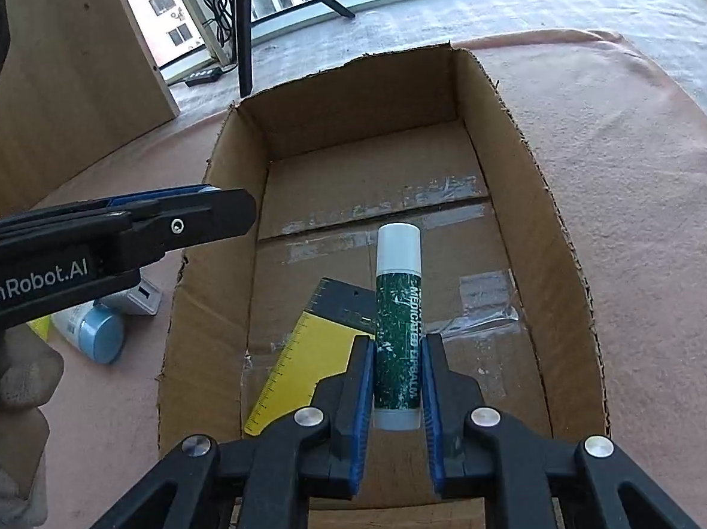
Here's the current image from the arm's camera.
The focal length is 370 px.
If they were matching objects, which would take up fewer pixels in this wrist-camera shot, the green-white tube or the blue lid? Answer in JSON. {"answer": "the blue lid"}
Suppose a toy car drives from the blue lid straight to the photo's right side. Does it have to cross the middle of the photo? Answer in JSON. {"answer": "yes"}
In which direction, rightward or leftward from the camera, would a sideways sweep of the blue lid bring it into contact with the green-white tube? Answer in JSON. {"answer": "rightward"}
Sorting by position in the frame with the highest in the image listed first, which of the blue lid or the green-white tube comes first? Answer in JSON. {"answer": "the green-white tube"}
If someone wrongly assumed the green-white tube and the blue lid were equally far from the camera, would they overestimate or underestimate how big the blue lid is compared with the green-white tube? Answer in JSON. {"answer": "underestimate"}
